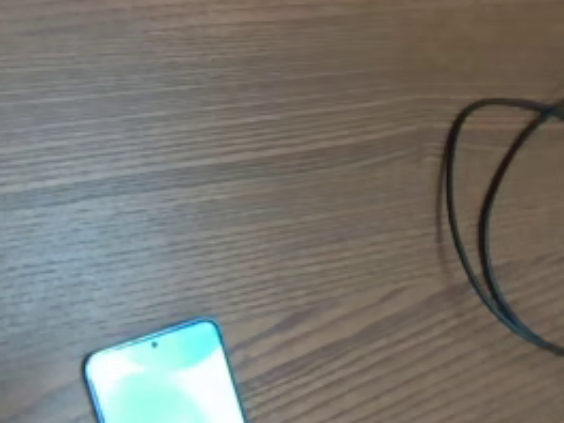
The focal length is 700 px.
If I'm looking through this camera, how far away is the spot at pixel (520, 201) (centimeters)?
51.1 cm.
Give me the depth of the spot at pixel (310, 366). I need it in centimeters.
41.3 cm.
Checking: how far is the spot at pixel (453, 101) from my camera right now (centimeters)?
49.7 cm.
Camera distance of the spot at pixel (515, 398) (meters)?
0.480 m.
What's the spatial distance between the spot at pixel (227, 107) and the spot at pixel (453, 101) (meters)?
0.174 m.
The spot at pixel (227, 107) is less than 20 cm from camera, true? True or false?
False.
